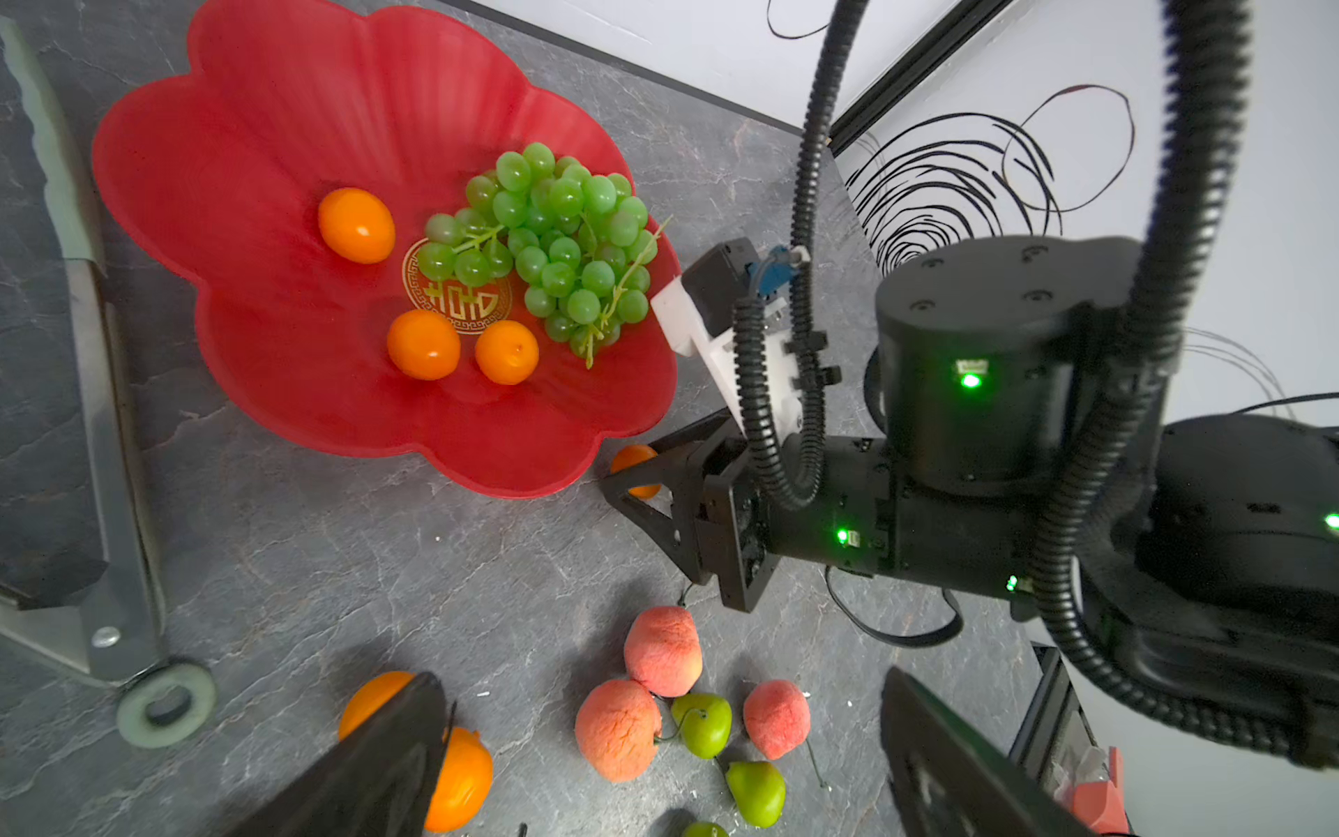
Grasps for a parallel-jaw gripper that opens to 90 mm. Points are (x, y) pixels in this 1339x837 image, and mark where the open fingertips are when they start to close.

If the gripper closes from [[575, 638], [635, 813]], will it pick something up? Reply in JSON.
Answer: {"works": true}

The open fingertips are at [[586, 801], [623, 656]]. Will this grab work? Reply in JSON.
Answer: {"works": true}

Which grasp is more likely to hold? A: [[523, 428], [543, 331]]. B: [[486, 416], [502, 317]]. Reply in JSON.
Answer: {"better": "B", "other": "slips"}

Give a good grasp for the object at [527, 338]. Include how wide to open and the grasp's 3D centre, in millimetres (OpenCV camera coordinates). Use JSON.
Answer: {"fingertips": [[450, 313], [547, 411]], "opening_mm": 72, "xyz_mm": [-94, -32, 267]}

